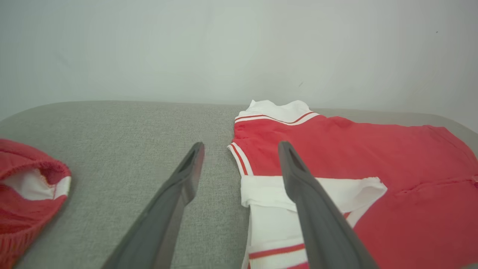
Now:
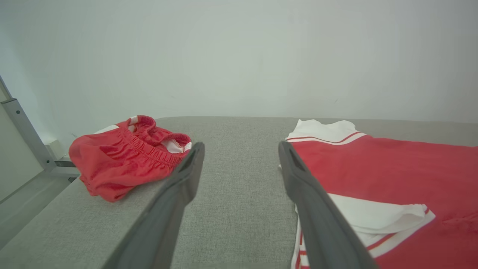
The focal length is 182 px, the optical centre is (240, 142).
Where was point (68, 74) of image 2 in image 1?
out of view
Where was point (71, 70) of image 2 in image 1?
out of view
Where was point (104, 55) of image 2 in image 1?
out of view
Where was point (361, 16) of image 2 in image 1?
out of view
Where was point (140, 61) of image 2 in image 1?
out of view
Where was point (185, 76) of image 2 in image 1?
[90, 33]
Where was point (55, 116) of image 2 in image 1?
out of view
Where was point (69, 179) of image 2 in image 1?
out of view
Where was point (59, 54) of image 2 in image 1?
out of view
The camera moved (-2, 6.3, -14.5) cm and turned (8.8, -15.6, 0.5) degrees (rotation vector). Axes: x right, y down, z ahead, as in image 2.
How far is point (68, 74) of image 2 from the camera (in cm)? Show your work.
Match in image 1: out of view, so can't triangulate
Depth ≈ 63.6 cm
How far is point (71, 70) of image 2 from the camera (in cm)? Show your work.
Match in image 1: out of view, so can't triangulate
Depth ≈ 62.8 cm
